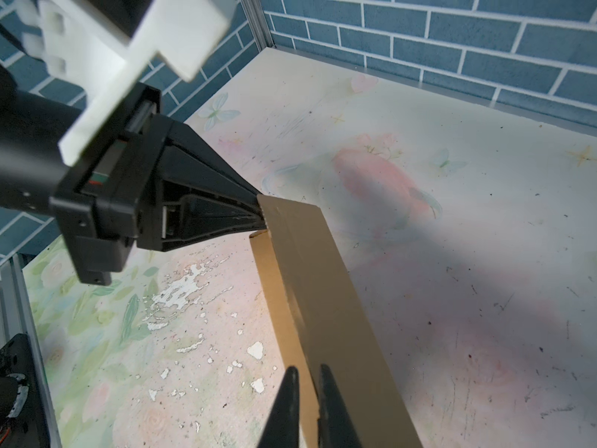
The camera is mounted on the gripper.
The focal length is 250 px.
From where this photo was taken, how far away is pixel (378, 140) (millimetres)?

407 millimetres, roughly.

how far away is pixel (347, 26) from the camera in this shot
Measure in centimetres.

It's roughly 50.5 centimetres from the lens.

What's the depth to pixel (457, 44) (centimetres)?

38.8 centimetres, roughly.

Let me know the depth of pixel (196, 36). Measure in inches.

Looks like 3.5 inches.

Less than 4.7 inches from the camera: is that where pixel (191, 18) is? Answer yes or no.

yes

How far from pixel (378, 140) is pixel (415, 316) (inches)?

Roughly 10.2 inches in a straight line.

